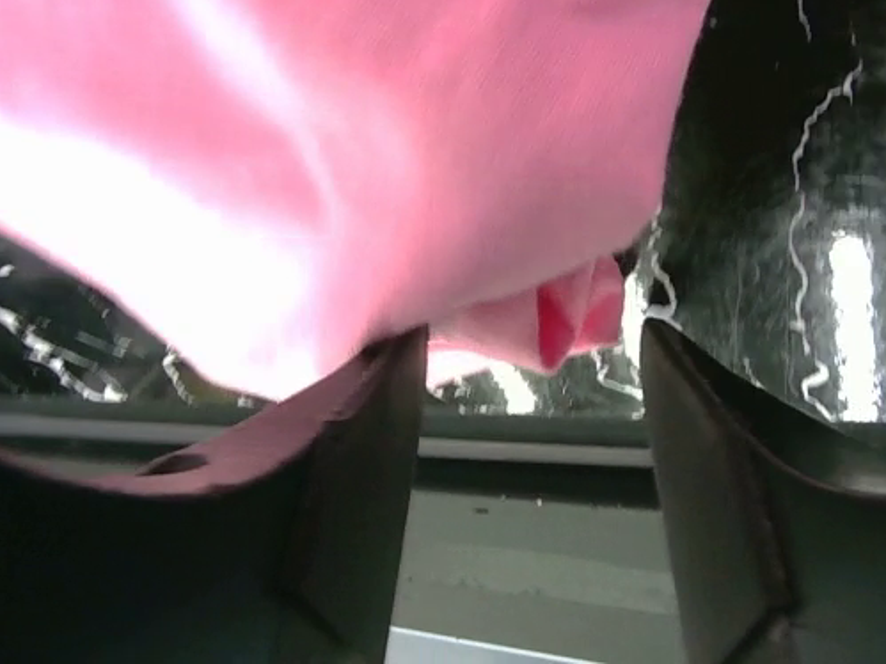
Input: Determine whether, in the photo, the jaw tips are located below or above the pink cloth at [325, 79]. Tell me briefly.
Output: The jaw tips appear below the pink cloth at [325, 79] in the photo.
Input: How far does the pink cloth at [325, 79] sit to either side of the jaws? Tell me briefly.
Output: Roughly 0.030 metres left for the pink cloth at [325, 79].
